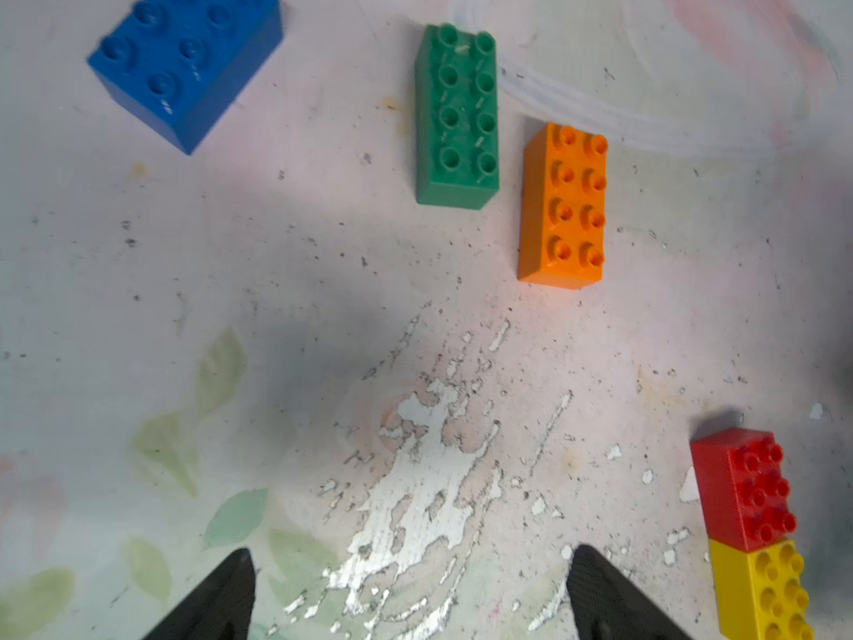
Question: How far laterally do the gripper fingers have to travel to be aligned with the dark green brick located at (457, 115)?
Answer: Estimate: 1.8 cm right.

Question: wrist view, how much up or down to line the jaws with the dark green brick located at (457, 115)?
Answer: Just 9.7 cm up.

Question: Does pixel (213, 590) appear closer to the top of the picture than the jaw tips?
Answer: No.

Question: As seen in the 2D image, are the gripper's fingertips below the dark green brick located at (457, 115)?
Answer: Yes.

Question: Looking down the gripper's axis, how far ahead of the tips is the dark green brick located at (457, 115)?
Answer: Around 11.2 cm to go.

